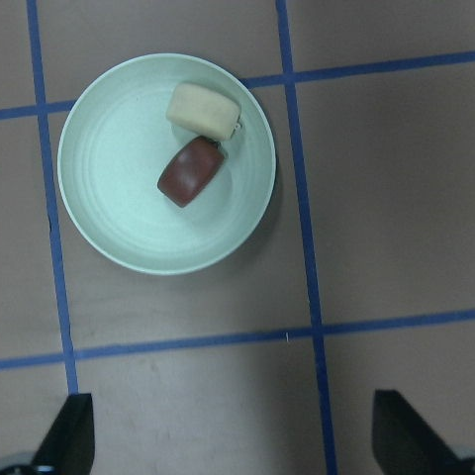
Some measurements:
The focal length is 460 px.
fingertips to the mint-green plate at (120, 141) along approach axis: 29.6 cm
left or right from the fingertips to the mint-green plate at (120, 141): Left
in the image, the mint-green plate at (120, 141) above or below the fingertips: Above
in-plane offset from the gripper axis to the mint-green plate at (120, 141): 8.4 cm to the left; 12.2 cm up
